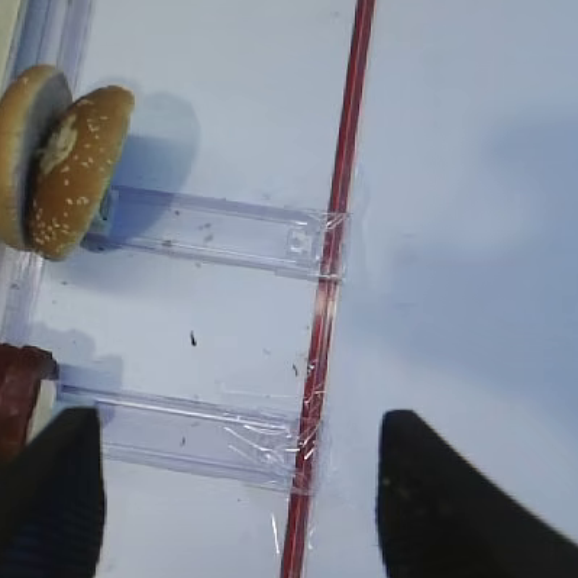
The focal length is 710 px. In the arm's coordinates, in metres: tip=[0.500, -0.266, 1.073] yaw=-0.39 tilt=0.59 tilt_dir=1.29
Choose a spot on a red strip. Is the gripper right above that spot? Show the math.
Red strip: pixel (326, 300)
Where the gripper would land: (270, 430)
Gap right in the picture ~ 0.032 m
Gap up in the picture ~ 0.070 m
Picture right, in the arm's axes = (cos(yaw), sin(yaw)) = (cos(-0.39), sin(-0.39)) = (0.925, -0.380)
Picture up, in the arm's axes = (-sin(yaw), cos(yaw)) = (0.380, 0.925)
Move = gap right * picture right + gap up * picture up = 0.032 * (0.925, -0.380) + 0.070 * (0.380, 0.925) = (0.056, 0.053) m
New position = tip + move = (0.500, -0.266) + (0.056, 0.053) = (0.556, -0.213) m
Length of the move = sqrt(0.056**2 + 0.053**2) = 0.077 m
Lined up (within 0.02 m)? 0.077 >= 0.02, so no
